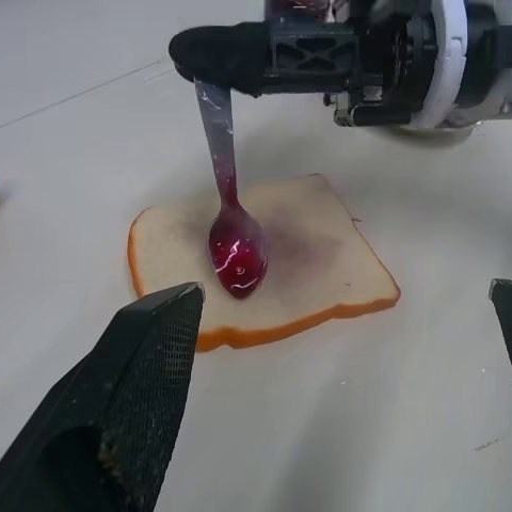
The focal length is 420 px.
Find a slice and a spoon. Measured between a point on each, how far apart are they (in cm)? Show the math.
Slice: pixel (325, 276), depth ≈ 23.5 cm
Spoon: pixel (237, 255), depth ≈ 20.8 cm
Offset in the image plane ≈ 4.6 cm
Depth offset = 23.5 − 20.8 = 2.7 cm
Straight-line distance = √(offset in the image plane² + depth offset²) = √(4.6² + 2.7²) = 5.3 cm
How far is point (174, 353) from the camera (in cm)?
8.3
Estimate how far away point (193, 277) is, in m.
0.21
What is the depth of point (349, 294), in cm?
23.1
